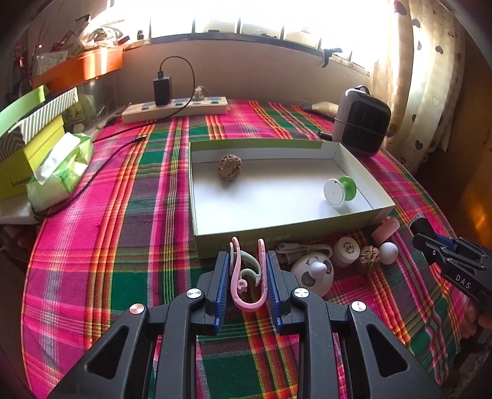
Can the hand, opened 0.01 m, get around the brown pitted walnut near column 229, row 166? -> Nope.
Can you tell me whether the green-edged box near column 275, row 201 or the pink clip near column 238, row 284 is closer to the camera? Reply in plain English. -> Looks like the pink clip.
